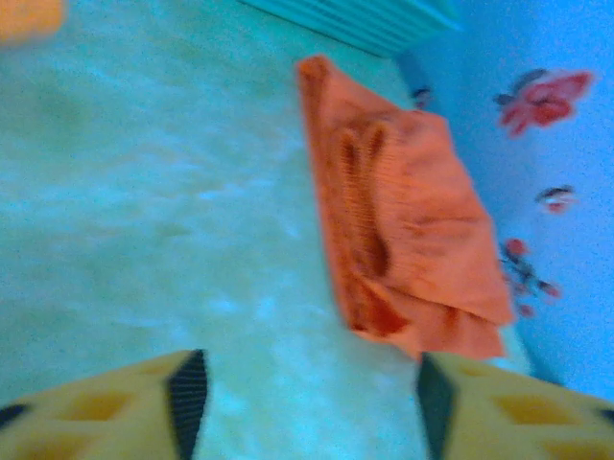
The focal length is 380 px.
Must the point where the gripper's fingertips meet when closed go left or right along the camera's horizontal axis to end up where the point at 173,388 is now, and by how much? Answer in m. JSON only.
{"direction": "left", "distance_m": 0.028}

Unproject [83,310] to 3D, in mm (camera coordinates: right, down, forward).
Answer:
(-115, 42, 192)

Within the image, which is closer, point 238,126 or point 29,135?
point 29,135

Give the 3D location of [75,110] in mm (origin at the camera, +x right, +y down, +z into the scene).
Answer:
(-144, -74, 232)

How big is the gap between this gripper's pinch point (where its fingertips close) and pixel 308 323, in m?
0.190

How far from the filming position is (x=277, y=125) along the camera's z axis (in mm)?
351

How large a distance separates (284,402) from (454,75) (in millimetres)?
564

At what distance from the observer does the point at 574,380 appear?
51.0 cm

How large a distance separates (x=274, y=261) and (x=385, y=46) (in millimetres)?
395

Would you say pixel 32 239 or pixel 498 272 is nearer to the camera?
pixel 32 239

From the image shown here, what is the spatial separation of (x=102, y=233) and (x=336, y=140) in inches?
8.79

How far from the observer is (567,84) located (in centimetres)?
49.2

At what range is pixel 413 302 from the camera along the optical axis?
0.349m

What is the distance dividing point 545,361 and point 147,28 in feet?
2.054

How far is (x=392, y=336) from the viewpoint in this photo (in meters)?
0.278

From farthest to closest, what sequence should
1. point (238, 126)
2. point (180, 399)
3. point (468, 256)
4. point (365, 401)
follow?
point (468, 256), point (238, 126), point (365, 401), point (180, 399)

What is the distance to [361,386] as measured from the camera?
288 mm

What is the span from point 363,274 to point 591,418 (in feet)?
0.821

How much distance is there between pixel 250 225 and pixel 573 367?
49.8 cm

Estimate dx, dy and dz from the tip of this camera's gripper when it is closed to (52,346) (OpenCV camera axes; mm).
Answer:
(-123, 26, 83)

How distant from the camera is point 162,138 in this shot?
0.265m

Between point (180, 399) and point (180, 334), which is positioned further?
point (180, 334)

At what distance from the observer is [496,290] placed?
41.3 centimetres

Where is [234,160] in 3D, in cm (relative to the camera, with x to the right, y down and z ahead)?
(-5.8, -5.5, 29.9)

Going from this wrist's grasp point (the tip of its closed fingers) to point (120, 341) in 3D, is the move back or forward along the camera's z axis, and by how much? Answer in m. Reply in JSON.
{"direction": "forward", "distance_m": 0.102}

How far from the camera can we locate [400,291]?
0.336 m

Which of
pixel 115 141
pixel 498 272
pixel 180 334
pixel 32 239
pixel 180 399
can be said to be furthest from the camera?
pixel 498 272
